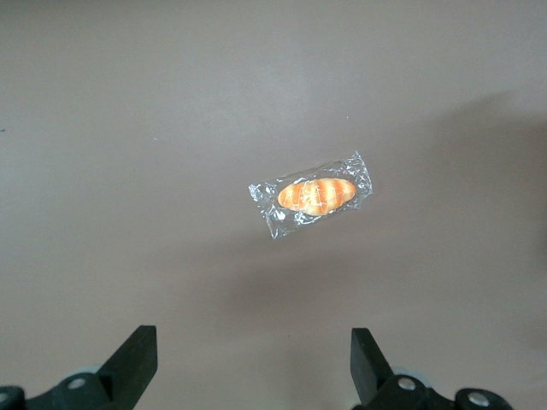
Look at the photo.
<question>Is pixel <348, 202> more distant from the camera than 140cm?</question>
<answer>Nope.</answer>
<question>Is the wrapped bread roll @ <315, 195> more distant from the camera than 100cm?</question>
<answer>Nope.</answer>
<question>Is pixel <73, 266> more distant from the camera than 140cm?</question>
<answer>Nope.</answer>
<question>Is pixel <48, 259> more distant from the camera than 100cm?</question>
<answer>Nope.</answer>
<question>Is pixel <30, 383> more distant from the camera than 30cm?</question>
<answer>Yep.</answer>
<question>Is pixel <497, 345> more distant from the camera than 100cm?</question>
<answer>Nope.</answer>
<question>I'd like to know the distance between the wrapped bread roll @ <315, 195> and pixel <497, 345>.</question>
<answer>About 46.5cm apart.</answer>
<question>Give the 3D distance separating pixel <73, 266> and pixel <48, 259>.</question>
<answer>My estimate is 4.8cm.</answer>
